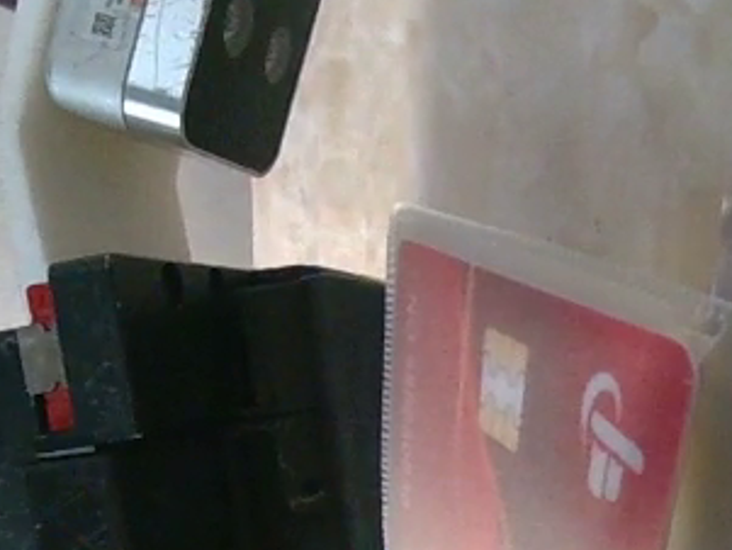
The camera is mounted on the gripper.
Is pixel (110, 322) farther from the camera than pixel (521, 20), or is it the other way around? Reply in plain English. Between pixel (521, 20) and pixel (110, 322), the one that lies farther from the camera is pixel (521, 20).
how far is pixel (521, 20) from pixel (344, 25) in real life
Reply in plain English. Going straight from pixel (344, 25) to pixel (521, 20) covers 5.6 in.
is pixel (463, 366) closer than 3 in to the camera no
